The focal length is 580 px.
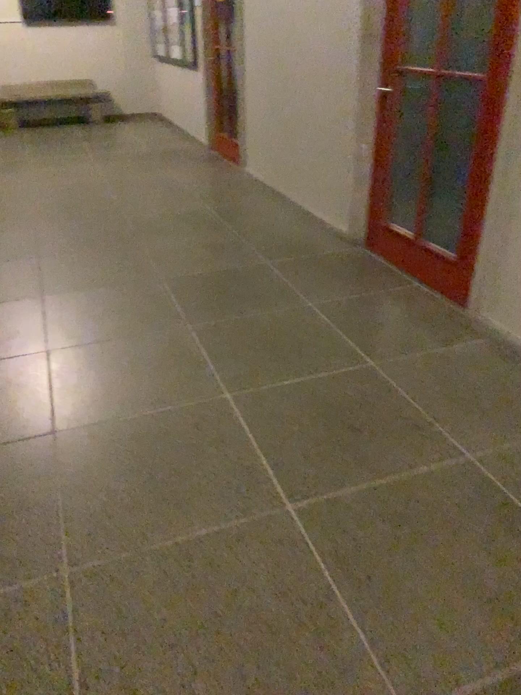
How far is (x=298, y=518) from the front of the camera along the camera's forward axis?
1793mm

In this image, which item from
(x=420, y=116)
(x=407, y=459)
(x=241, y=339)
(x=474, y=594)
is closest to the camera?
(x=474, y=594)

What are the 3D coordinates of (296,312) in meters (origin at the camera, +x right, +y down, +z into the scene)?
(0.19, -0.15, 3.05)

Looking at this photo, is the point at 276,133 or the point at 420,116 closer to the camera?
the point at 420,116

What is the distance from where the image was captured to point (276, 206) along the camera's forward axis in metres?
4.77

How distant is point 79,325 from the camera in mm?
2971

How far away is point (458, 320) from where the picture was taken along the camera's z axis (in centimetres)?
294

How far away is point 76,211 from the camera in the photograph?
473cm

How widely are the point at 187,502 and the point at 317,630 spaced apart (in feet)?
1.93

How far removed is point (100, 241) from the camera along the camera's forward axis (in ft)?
13.4

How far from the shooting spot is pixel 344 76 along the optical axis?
12.0 feet

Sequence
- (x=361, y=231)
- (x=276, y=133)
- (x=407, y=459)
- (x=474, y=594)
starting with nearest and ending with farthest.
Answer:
(x=474, y=594), (x=407, y=459), (x=361, y=231), (x=276, y=133)

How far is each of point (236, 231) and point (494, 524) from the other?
117 inches

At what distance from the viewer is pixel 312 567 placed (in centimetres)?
163

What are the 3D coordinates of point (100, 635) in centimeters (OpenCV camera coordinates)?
(-40, 75, 146)

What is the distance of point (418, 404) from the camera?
7.59 ft

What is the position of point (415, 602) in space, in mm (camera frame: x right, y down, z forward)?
(414, 697, 1527)

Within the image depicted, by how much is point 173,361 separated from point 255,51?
344 cm

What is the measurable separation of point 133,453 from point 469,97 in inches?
87.7

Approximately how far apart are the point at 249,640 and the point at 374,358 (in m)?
1.47

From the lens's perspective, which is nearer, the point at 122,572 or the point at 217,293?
the point at 122,572

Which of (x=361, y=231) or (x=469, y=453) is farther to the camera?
(x=361, y=231)

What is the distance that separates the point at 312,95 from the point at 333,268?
140 cm
